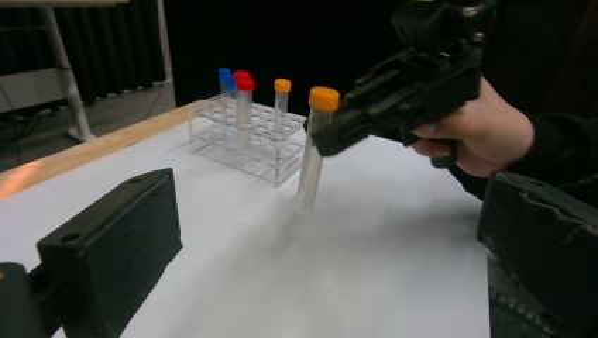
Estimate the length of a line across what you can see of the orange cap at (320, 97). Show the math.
Physical size ≈ 2.0 cm
Endpoints: (309, 95), (337, 101)
Size in the image = sqrt((337 - 309)^2 + (101 - 95)^2) = 29 px
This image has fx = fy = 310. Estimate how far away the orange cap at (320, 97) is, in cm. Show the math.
Depth = focal length * physical size / size in the image = 310 * 2.0 / 29 = 21.4 cm
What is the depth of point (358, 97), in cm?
26.0
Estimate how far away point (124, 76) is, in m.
2.283
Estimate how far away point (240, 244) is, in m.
0.318
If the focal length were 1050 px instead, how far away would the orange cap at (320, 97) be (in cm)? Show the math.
Depth = focal length * physical size / size in the image = 1050 * 2.0 / 29 = 72.4 cm
